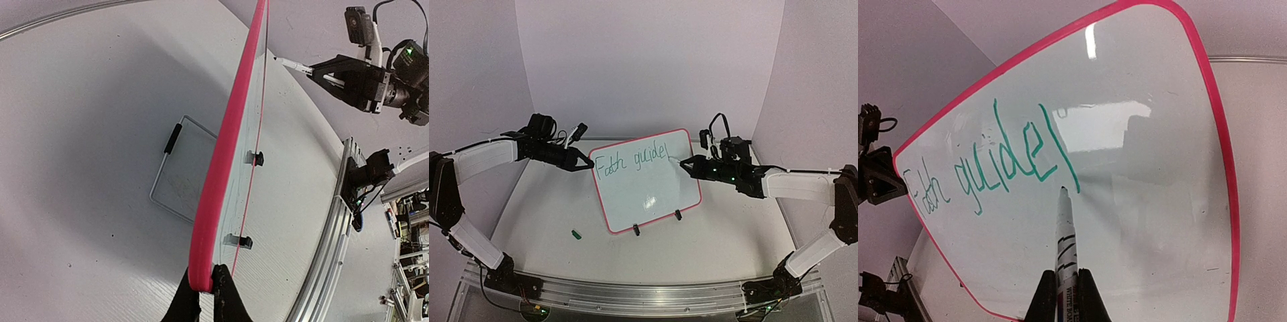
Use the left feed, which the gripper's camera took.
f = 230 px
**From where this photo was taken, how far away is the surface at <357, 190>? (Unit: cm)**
59.6 cm.

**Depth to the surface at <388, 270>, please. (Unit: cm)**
61.4 cm.

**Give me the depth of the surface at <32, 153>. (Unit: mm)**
232 mm.

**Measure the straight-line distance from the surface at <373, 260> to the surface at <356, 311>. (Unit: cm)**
20.3 cm.

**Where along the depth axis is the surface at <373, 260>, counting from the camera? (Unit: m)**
0.558 m.

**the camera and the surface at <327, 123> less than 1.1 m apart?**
Yep.

